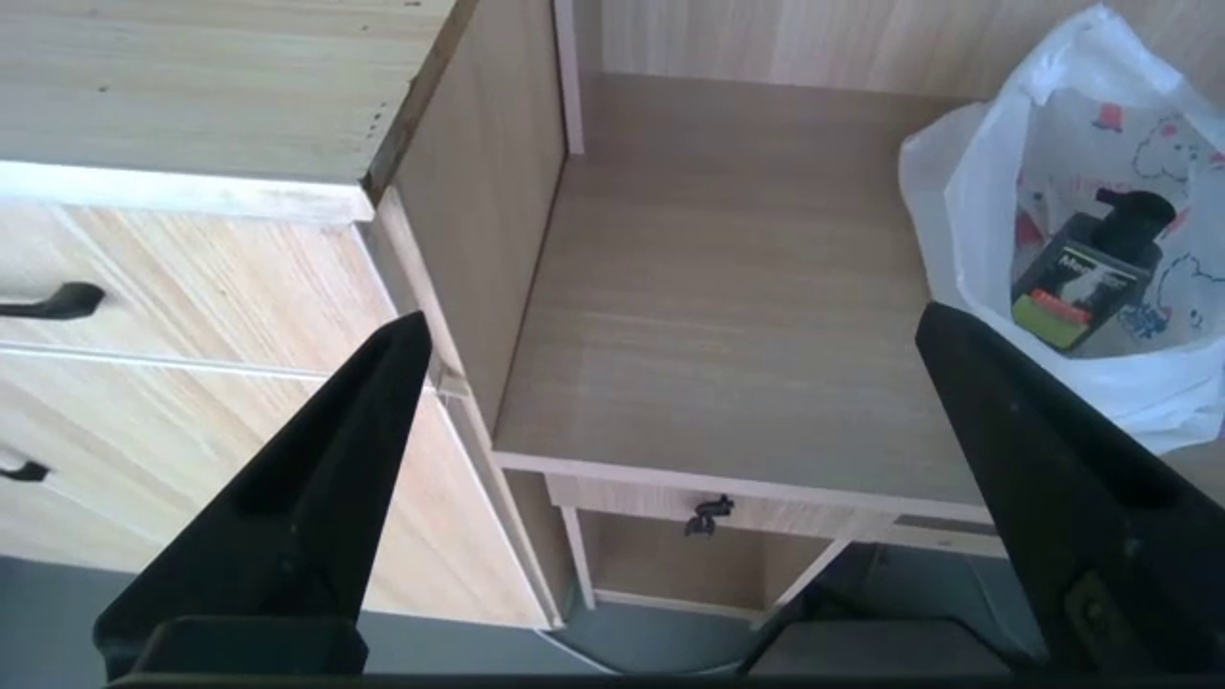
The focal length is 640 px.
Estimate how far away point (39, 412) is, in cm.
46.5
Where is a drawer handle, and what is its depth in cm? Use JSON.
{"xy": [73, 303], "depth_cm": 31.2}
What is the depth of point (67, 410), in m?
0.453
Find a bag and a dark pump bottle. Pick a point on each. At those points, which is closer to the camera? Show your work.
Bag: at (1095, 123), depth ~ 56.0 cm
Dark pump bottle: at (1086, 276), depth ~ 44.7 cm
Comparison: 44.7 < 56.0
Answer: dark pump bottle
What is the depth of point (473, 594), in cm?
81.3
